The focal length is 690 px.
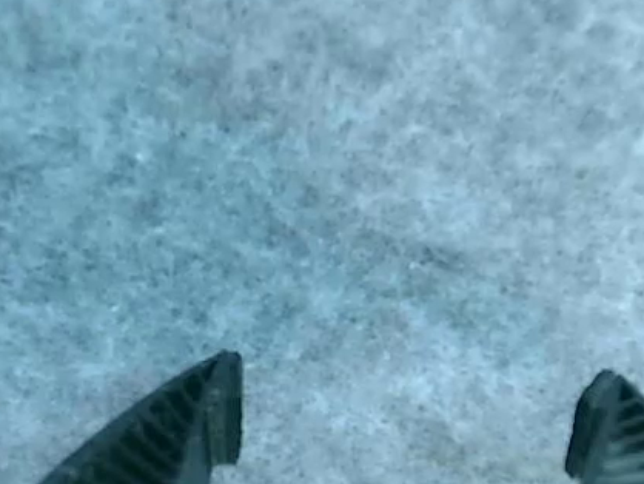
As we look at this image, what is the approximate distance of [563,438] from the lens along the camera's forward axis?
127mm

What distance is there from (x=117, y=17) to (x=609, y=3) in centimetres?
8.1

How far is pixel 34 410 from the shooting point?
119 millimetres

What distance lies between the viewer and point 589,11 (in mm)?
119

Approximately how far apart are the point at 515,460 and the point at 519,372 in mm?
16

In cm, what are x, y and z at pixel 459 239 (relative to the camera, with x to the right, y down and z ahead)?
(2.4, 0.0, 12.1)

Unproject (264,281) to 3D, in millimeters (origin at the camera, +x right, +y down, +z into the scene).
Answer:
(-10, 7, 120)

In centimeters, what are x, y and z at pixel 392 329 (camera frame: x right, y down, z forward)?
(1.2, 1.5, 12.2)

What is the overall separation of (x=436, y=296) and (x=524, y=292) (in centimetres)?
1.6

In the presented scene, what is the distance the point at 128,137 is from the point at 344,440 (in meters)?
0.07

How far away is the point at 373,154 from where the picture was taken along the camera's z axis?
0.389 feet

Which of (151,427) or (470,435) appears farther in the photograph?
(470,435)

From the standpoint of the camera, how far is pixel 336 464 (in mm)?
124

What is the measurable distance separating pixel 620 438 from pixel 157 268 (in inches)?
2.96

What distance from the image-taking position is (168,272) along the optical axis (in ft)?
0.39

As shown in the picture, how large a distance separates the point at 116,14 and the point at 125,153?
2.2 cm

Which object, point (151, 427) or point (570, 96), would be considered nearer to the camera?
point (151, 427)

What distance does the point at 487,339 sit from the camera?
4.88 inches

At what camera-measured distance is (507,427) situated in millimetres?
126

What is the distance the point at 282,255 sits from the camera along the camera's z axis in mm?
119

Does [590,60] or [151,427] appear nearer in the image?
[151,427]
